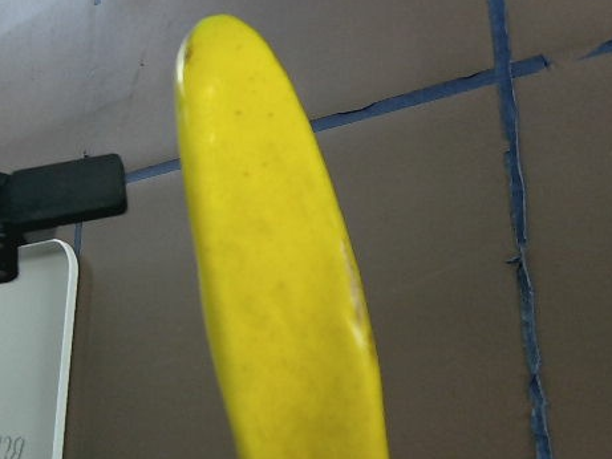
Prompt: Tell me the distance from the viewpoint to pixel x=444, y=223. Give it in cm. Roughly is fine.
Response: Around 37 cm

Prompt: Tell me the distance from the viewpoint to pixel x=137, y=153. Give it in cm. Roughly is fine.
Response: Around 55 cm

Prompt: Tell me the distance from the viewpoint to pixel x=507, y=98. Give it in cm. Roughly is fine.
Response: Around 36 cm

